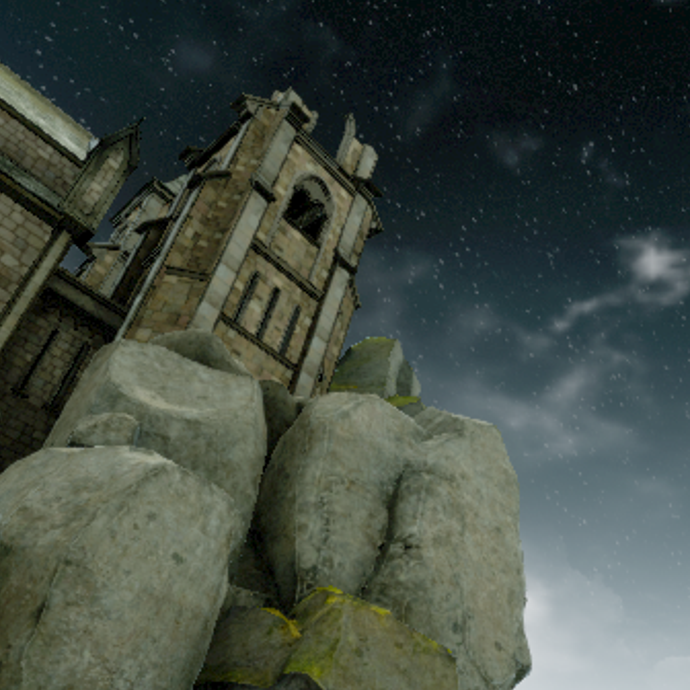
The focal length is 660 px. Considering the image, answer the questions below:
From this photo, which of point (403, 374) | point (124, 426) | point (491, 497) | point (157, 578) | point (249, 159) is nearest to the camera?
point (157, 578)

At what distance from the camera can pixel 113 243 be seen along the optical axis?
44.2 meters

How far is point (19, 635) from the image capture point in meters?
10.3

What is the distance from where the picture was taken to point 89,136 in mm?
35265

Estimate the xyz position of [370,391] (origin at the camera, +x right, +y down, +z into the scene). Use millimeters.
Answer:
(1210, 2091, 27467)

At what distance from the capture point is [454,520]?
1829 cm

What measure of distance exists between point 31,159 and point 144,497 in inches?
739

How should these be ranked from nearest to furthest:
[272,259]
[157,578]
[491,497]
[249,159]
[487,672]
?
[157,578] → [487,672] → [491,497] → [272,259] → [249,159]

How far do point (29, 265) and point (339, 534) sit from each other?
1276 cm

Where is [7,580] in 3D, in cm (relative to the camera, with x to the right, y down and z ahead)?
(-527, 384, 1095)

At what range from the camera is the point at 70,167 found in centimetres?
2766

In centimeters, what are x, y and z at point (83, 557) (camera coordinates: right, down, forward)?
(-406, 346, 1077)

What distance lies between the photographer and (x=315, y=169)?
2943cm

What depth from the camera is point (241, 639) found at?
493 inches

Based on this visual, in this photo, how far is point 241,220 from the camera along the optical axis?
2505cm

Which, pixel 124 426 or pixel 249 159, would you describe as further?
pixel 249 159

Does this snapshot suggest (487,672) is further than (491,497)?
No

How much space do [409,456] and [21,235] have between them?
13.4 meters

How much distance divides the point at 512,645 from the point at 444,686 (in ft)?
21.6

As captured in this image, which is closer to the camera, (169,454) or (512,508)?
(169,454)

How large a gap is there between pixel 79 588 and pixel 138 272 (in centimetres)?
1903

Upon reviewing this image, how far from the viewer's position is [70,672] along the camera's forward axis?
10.2 meters

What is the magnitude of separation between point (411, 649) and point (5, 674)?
22.5ft
